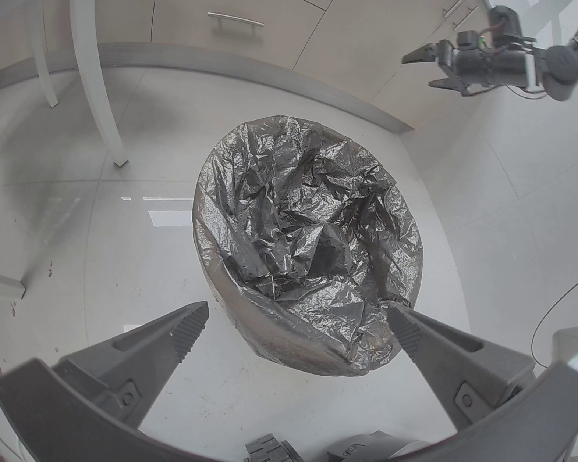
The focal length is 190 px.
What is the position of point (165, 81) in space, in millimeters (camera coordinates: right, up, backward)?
(-384, 444, -410)

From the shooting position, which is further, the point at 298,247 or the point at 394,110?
the point at 394,110

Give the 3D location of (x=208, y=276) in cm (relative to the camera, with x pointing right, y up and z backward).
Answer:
(-4.6, -2.6, -10.3)

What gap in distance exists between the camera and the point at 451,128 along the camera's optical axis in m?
0.68

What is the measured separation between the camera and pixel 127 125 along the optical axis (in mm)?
327

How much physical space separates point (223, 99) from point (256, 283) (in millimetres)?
593

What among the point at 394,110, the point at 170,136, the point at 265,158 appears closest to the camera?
the point at 265,158

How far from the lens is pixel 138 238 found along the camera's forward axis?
287 mm

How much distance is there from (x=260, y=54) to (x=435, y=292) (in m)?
1.03

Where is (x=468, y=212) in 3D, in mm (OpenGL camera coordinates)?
(849, 67, -683)

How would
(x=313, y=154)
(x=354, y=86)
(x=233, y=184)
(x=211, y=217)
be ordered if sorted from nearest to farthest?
1. (x=211, y=217)
2. (x=233, y=184)
3. (x=313, y=154)
4. (x=354, y=86)

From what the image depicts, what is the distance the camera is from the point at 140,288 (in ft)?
0.87

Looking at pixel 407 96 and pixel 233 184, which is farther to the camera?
pixel 407 96

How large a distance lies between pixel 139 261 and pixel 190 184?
0.18 m

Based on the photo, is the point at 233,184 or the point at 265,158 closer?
the point at 233,184

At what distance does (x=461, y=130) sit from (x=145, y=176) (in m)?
1.23

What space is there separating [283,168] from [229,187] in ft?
0.20

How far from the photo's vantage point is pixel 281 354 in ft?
0.33

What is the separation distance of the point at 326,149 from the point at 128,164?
39.7 cm

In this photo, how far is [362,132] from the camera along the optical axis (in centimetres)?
76.8

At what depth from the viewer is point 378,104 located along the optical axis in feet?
2.26

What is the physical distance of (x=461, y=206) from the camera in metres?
0.71

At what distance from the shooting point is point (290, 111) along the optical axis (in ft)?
1.94
